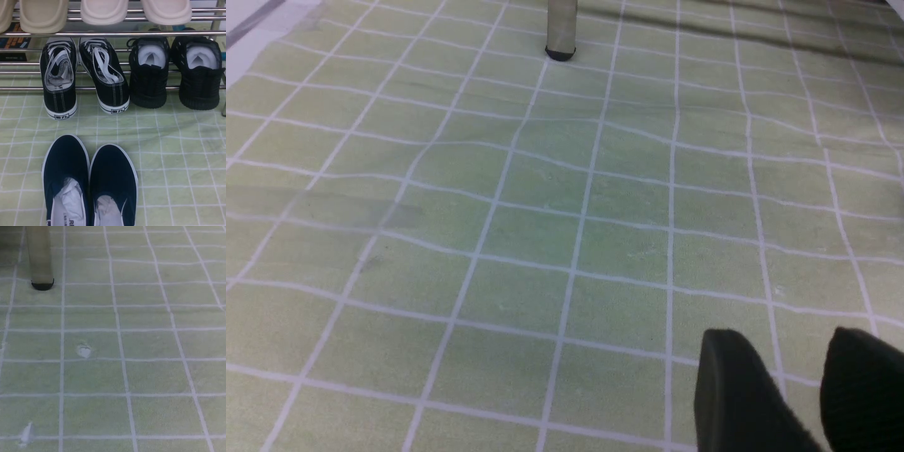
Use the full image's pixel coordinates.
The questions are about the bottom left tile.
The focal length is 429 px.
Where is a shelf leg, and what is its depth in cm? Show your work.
Location: (40, 260)
Edges: (27, 252), (51, 250)
Apparent size = √((51 - 27)² + (252 - 250)²) = 24 px
True size ≈ 1.9 cm
Depth = focal length · true size / apparent size = 429 · 1.9 / 24 = 34.0 cm
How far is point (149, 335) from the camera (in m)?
0.324
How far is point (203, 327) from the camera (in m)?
0.330
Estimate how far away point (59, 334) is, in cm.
32.7
